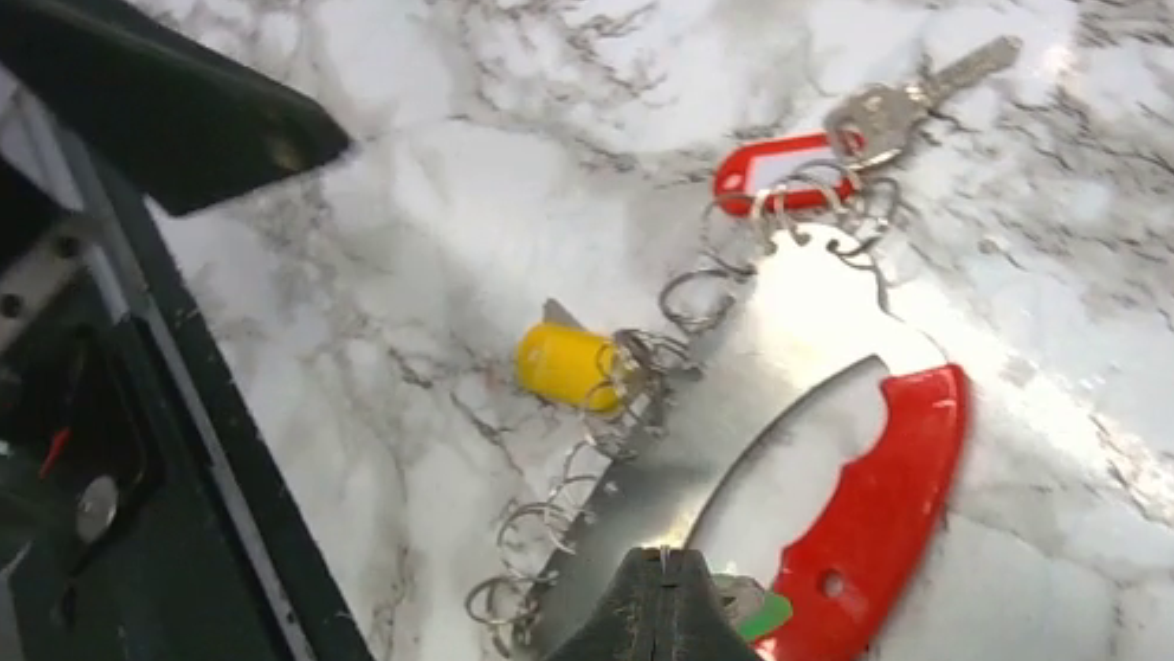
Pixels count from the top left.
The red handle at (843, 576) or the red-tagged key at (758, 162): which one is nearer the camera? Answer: Closer: the red handle
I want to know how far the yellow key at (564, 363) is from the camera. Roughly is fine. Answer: 28 cm from the camera.
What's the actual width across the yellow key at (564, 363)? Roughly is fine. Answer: I'd say 2 cm.
